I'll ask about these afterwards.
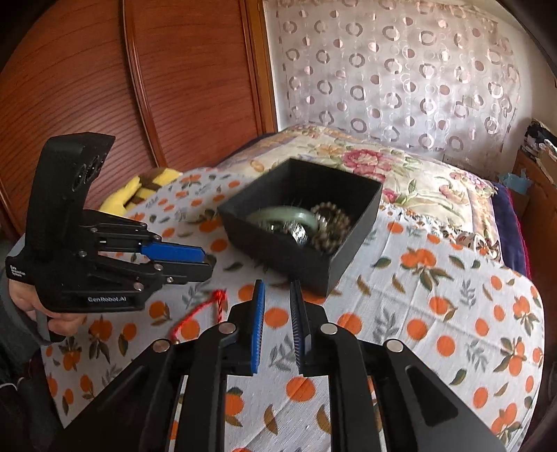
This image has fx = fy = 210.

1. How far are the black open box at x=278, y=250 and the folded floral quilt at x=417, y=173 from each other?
991 millimeters
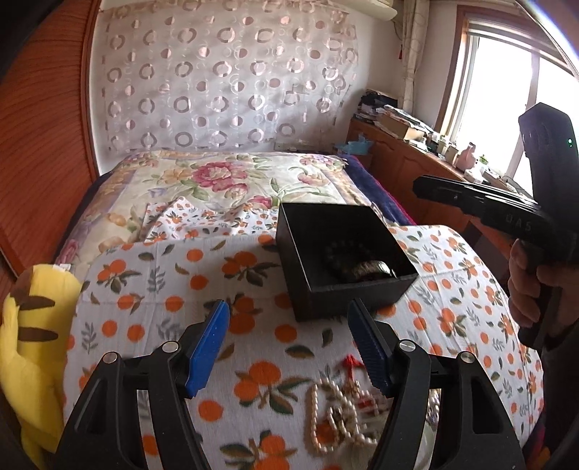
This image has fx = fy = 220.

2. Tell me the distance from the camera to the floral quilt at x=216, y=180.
950 millimeters
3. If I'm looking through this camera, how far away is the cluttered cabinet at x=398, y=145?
1476 millimeters
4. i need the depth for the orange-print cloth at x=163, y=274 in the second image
227 millimeters
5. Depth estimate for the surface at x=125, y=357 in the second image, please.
147 millimeters
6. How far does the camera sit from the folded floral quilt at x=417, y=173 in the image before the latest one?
838 millimeters
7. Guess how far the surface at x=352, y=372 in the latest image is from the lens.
178 millimeters
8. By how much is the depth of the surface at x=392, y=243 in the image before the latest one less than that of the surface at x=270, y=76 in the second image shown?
1262 millimeters
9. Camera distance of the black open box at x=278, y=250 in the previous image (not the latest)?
177 millimeters
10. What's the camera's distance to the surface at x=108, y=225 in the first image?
149 millimeters
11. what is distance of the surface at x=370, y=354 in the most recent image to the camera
80 millimeters
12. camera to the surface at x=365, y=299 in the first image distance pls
174 millimeters
